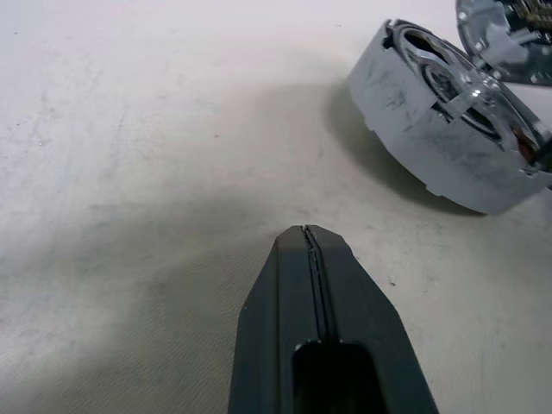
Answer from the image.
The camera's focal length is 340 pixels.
In this photo, of point [181, 323] and point [437, 141], the one closer to the camera is point [181, 323].
The real-world distance between point [437, 141] and the rotor near [440, 129] is approximately 4 mm.
Measured in 3D, the distance from point [181, 323] to point [278, 205] is 50 mm.
